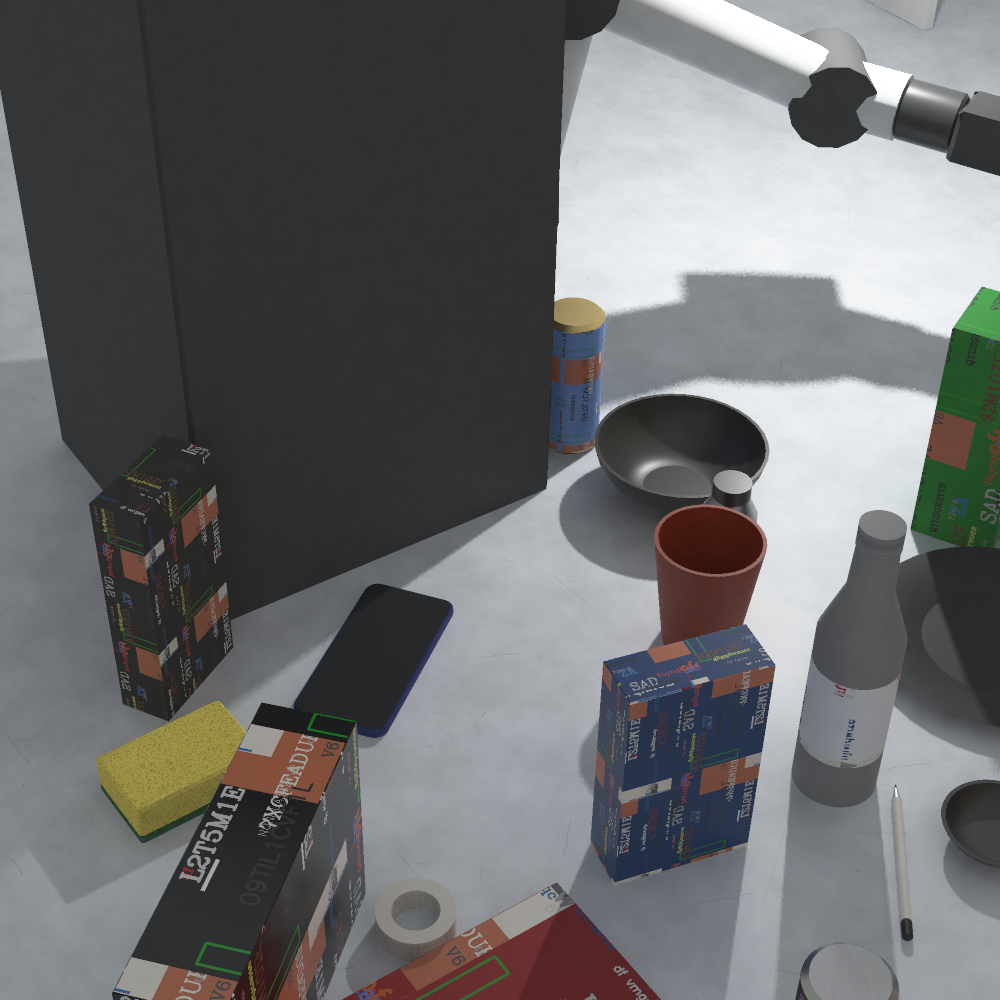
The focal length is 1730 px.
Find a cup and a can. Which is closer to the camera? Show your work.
Cup: pixel (708, 552), depth ≈ 133.7 cm
Can: pixel (576, 374), depth ≈ 147.3 cm
Comparison: 133.7 < 147.3
Closer to the camera: cup
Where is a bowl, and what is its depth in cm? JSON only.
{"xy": [676, 449], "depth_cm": 152.2}
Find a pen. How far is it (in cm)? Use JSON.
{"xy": [901, 867], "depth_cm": 116.2}
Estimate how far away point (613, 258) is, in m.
1.796
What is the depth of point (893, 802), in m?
1.209
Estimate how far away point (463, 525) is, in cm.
145.0
